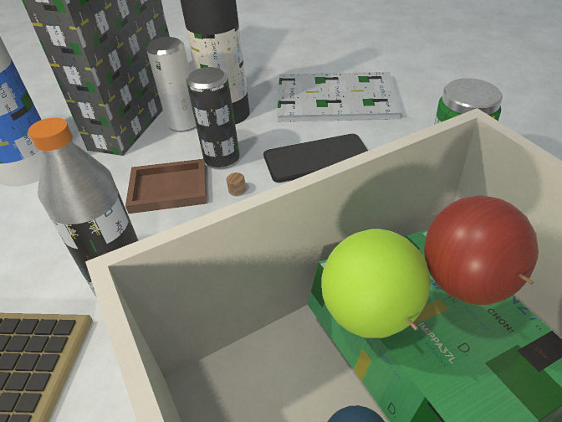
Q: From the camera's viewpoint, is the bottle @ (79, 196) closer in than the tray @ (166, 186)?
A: Yes
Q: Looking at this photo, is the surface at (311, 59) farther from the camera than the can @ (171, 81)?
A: Yes
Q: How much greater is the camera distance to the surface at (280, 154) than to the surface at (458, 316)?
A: 29.3 cm
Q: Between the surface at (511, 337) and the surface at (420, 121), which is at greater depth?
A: The surface at (420, 121)
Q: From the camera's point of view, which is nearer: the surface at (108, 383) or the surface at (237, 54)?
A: The surface at (108, 383)
